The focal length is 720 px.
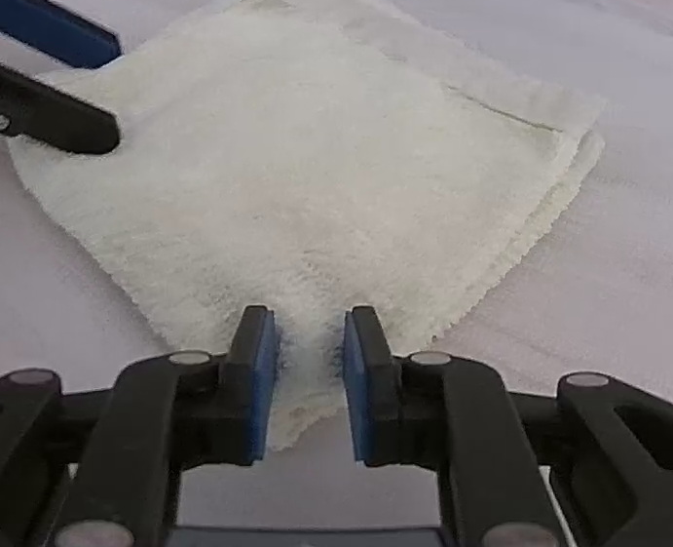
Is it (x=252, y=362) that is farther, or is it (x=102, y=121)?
(x=102, y=121)

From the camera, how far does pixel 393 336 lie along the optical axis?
163mm

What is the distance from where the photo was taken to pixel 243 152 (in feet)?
0.70

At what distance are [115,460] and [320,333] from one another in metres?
0.09

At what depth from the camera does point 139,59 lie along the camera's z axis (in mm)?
238

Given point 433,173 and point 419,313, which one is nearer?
point 419,313

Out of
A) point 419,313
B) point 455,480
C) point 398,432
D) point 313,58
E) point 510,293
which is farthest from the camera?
point 313,58

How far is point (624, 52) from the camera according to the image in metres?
0.26

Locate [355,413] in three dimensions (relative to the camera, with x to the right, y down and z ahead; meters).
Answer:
(0.003, 0.021, 0.108)

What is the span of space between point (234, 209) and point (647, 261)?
0.391 feet

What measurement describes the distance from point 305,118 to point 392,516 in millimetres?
124

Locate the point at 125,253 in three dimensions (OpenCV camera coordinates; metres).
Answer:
(-0.058, -0.005, 0.193)

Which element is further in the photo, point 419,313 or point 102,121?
point 102,121

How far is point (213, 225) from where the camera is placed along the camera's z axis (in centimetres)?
18.5

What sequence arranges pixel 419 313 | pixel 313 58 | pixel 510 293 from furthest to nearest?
pixel 313 58 > pixel 510 293 > pixel 419 313

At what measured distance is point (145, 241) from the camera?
192 millimetres

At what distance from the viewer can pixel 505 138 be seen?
0.21 metres

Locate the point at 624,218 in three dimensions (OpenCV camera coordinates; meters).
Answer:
(0.087, -0.014, 0.207)

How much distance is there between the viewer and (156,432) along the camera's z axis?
79 millimetres

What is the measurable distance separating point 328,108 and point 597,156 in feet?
0.29

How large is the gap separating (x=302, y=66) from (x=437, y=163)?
52 mm

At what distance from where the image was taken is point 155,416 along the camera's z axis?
83 mm

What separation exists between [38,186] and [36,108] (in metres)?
0.03
